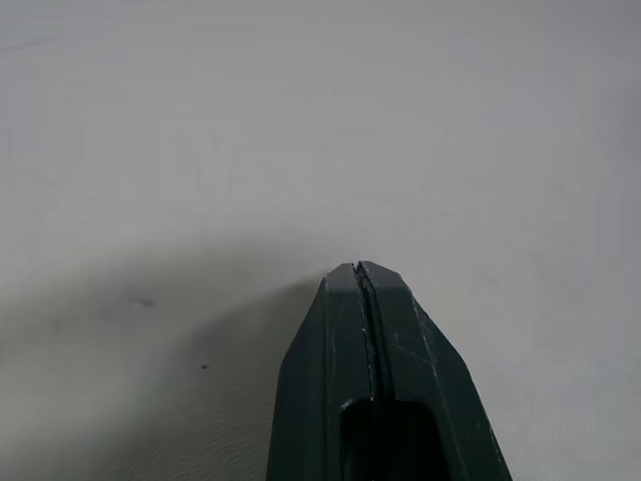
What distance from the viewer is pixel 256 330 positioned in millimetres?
102

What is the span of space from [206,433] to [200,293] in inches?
1.46

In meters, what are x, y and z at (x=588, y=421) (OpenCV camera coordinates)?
(0.065, 0.044, 0.095)

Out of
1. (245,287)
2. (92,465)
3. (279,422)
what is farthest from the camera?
(245,287)

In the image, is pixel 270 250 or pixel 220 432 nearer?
pixel 220 432

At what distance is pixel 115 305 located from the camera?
0.342 feet

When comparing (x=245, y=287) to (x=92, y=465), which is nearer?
(x=92, y=465)

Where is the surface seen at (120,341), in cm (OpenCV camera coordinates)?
(-5.0, 2.5, 9.8)

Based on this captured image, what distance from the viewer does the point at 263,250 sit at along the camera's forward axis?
0.120 meters

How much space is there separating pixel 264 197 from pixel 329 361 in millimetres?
82

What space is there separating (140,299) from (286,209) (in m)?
0.052

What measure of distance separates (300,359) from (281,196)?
79mm

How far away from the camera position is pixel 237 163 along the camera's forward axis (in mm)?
145

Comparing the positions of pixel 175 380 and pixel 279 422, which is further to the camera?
pixel 175 380

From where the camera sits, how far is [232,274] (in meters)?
0.113

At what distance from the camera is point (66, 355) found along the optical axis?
0.095m

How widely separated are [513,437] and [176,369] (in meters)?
0.081

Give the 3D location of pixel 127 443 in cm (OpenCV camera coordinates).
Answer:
(-4.1, 4.3, 8.3)

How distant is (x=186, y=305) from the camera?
106mm

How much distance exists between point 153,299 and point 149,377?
0.072 ft

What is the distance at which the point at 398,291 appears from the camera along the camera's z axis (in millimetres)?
74

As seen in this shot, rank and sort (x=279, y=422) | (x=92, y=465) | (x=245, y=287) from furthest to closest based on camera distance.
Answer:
(x=245, y=287), (x=92, y=465), (x=279, y=422)

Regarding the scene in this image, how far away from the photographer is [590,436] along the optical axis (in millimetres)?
93
